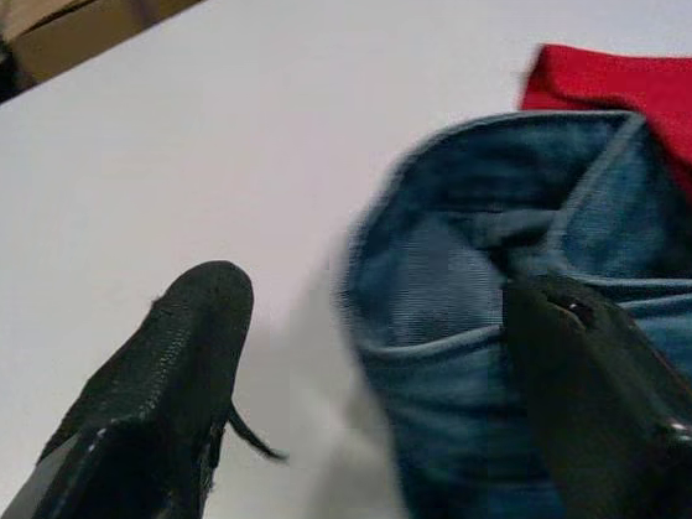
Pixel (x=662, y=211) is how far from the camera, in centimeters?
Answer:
about 14 centimeters
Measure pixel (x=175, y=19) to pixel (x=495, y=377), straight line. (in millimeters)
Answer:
about 383 millimeters
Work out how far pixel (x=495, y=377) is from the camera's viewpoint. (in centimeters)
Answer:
about 10 centimeters
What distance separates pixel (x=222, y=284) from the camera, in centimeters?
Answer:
about 9 centimeters
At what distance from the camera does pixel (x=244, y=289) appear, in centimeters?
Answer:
about 9 centimeters
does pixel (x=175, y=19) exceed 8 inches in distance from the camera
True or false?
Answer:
true
